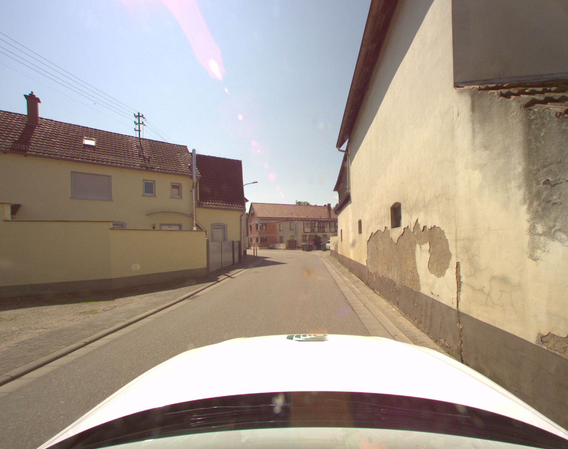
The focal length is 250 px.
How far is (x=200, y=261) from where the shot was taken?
1176 cm

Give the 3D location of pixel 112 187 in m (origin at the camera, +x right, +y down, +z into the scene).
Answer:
(-9.47, -1.99, 14.97)

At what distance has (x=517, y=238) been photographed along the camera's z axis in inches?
75.1

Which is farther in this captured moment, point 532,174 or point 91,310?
point 91,310

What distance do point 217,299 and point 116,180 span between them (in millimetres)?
11871

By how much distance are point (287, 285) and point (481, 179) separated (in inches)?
270

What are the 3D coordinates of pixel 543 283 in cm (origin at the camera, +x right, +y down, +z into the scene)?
(192, 43, 167)

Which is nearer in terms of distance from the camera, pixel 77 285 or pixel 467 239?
pixel 467 239

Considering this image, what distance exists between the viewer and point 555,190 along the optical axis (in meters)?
1.60

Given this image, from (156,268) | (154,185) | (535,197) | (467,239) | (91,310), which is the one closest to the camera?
(535,197)

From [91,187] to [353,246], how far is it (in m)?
14.2

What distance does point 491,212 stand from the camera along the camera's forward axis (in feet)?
7.17

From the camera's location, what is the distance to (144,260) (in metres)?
9.91

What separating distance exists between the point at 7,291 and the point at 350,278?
1082cm

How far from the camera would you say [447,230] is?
289cm

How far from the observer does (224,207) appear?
1794 centimetres

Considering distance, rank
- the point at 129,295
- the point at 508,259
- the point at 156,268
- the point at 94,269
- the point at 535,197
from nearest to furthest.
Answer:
the point at 535,197 < the point at 508,259 < the point at 129,295 < the point at 94,269 < the point at 156,268

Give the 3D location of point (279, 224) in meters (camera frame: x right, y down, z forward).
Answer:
(-0.68, 0.09, 51.66)

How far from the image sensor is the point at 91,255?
889 centimetres

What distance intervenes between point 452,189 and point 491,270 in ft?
3.35

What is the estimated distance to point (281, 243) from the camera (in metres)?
49.2

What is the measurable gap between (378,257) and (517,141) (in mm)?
4520

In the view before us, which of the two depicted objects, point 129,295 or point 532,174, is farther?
point 129,295
